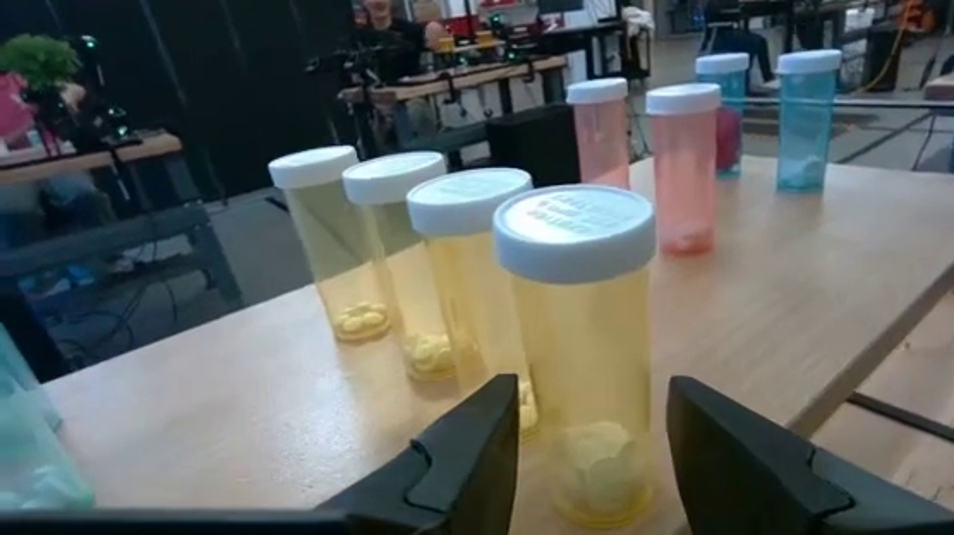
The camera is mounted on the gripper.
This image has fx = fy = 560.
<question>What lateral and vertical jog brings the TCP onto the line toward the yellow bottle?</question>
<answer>0.6 cm to the left, then 2.0 cm up</answer>
